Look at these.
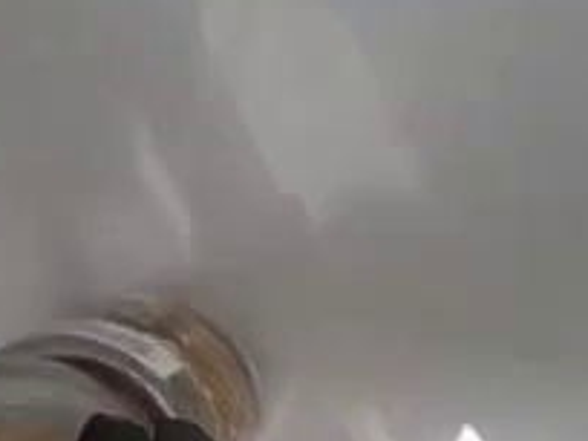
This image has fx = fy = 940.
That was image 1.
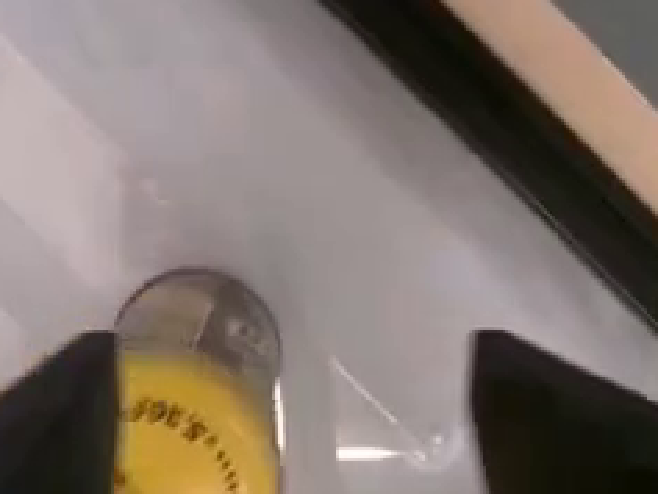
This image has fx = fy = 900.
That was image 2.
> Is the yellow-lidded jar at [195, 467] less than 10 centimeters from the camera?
no
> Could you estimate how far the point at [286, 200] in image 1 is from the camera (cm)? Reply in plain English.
Relative to the camera, the point at [286, 200] in image 1 sits at a depth of 15.0 centimeters.
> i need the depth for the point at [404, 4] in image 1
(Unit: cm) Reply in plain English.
The z-distance from the camera to the point at [404, 4] in image 1 is 14.5 centimeters.
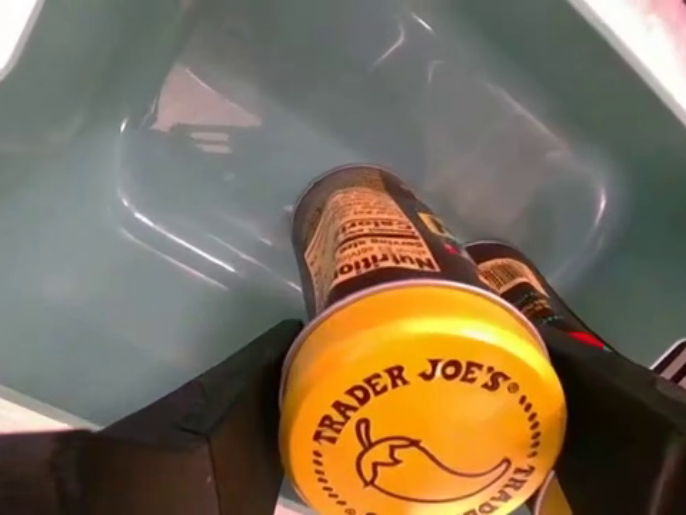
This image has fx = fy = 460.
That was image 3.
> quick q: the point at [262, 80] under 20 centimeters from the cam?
yes
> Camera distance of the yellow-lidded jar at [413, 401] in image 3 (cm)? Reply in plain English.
Looking through the camera, the yellow-lidded jar at [413, 401] in image 3 is about 7.4 centimeters away.
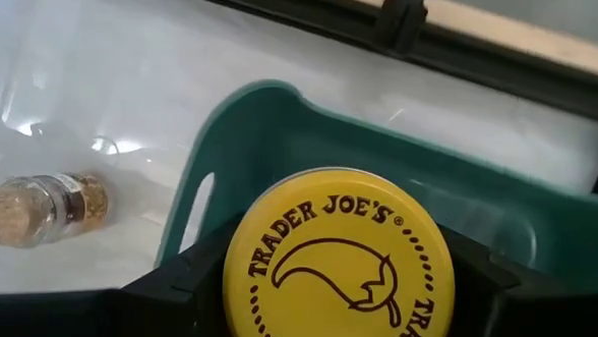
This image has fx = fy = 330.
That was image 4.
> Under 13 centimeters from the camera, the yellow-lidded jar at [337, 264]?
yes
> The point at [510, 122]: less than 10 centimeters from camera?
no
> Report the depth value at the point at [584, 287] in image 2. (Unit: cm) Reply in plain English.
Looking through the camera, the point at [584, 287] in image 2 is about 27.6 centimeters away.
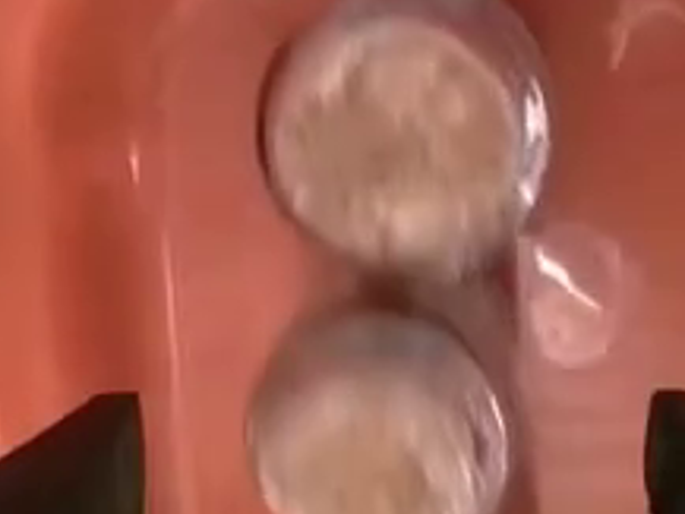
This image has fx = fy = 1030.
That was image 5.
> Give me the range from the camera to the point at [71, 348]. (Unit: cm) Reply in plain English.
In this image, the depth of the point at [71, 348] is roughly 17.9 centimeters.
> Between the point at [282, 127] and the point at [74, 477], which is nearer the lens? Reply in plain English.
Comparing the point at [74, 477] with the point at [282, 127], the nearer to the camera is the point at [74, 477].
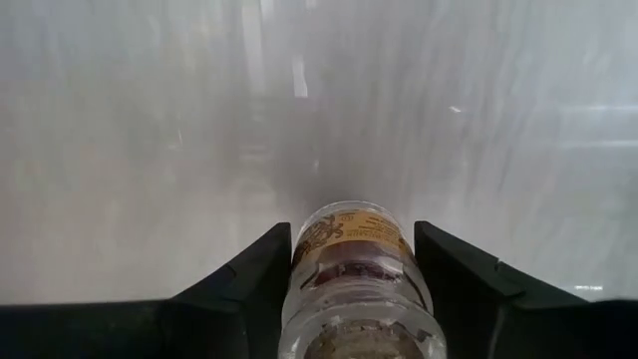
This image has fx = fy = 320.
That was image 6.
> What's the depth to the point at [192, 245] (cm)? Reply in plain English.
By my estimate, the point at [192, 245] is 13.7 centimeters from the camera.
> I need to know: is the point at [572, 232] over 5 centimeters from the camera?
yes
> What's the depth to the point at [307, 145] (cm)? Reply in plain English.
The distance between the camera and the point at [307, 145] comes out to 11.8 centimeters.
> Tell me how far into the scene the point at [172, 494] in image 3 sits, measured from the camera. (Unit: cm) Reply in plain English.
Looking through the camera, the point at [172, 494] in image 3 is about 5.0 centimeters away.
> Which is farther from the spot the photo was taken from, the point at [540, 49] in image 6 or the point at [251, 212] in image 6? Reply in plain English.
In terms of distance to the camera, between the point at [540, 49] in image 6 and the point at [251, 212] in image 6 the larger belongs to the point at [251, 212] in image 6.
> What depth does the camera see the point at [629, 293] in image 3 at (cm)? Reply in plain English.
The camera is separated from the point at [629, 293] in image 3 by 17.0 centimeters.
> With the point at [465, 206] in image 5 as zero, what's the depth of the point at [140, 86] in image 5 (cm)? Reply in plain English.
The offset in depth of the point at [140, 86] in image 5 relative to the point at [465, 206] in image 5 is 5.3 centimeters.
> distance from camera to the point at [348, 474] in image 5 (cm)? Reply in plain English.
The z-distance from the camera to the point at [348, 474] in image 5 is 14.3 centimeters.
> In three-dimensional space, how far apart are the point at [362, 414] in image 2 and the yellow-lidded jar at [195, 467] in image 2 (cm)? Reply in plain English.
The Euclidean distance from the point at [362, 414] in image 2 to the yellow-lidded jar at [195, 467] in image 2 measures 11.9 centimeters.
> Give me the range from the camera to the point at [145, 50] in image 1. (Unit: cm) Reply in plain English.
The distance from the camera to the point at [145, 50] in image 1 is 15.1 centimeters.
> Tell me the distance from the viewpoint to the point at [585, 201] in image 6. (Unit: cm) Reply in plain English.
Along the camera's viewing axis, the point at [585, 201] in image 6 is 12.1 centimeters out.
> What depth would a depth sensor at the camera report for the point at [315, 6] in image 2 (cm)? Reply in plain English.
The distance between the lens and the point at [315, 6] in image 2 is 26.0 centimeters.
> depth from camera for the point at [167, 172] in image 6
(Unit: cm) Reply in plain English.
The estimated depth of the point at [167, 172] in image 6 from the camera is 12.5 centimeters.
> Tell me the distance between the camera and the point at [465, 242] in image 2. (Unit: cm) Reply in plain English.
The point at [465, 242] in image 2 has a depth from the camera of 27.1 centimeters.
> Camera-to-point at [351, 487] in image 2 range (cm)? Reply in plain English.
The estimated depth of the point at [351, 487] in image 2 from the camera is 27.9 centimeters.
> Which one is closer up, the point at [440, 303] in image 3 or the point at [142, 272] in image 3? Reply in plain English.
Depth-wise, of the point at [440, 303] in image 3 and the point at [142, 272] in image 3, the nearer is the point at [440, 303] in image 3.
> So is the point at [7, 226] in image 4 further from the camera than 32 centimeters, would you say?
no
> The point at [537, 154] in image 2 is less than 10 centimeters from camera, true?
no
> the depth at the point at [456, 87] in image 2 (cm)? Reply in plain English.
The distance between the camera and the point at [456, 87] in image 2 comes out to 25.8 centimeters.
